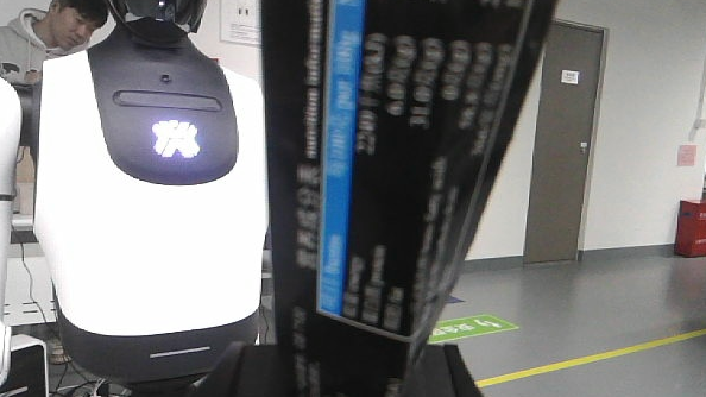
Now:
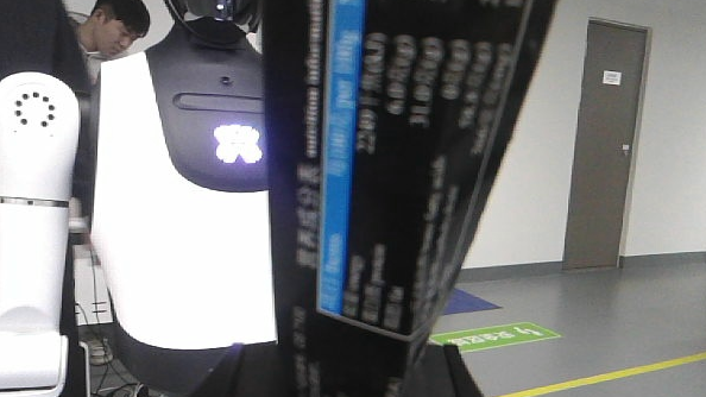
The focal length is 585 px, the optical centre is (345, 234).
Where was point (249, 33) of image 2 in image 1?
[189, 33]
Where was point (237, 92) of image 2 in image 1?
[177, 89]
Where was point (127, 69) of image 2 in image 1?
[69, 67]
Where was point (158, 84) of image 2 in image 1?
[99, 82]
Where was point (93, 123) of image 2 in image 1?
[34, 119]
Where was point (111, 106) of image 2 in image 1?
[51, 102]
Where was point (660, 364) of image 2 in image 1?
[612, 353]
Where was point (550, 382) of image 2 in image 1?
[508, 371]
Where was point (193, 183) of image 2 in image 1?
[132, 177]
